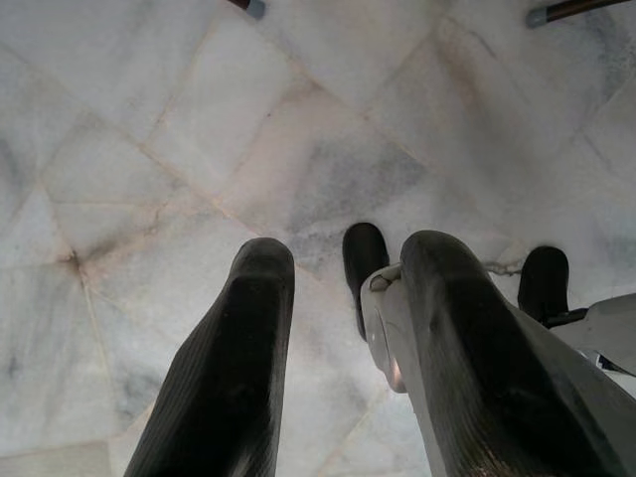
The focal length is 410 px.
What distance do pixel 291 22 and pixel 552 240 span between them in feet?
1.795

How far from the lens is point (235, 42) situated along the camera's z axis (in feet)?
2.136

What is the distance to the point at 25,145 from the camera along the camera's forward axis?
664mm

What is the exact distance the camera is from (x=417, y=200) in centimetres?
64.8

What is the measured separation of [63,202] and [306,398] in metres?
0.518

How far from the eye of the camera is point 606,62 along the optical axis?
64.1cm

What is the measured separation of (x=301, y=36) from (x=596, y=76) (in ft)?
1.562

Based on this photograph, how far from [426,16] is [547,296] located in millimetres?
478

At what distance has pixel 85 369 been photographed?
0.685 meters

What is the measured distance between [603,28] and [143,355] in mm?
918

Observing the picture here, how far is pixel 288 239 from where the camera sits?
0.656 meters

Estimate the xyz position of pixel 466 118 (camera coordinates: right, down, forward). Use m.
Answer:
(0.233, -0.190, 0.648)

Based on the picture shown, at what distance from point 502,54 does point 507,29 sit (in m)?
0.040

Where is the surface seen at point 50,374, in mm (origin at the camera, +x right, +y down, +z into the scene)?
(-464, 235, 688)

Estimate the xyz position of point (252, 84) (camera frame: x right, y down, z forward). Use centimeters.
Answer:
(-11.1, -24.6, 65.3)

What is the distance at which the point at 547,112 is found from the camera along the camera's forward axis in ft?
2.117

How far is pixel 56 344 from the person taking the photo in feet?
2.243

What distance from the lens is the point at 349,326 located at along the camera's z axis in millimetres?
665
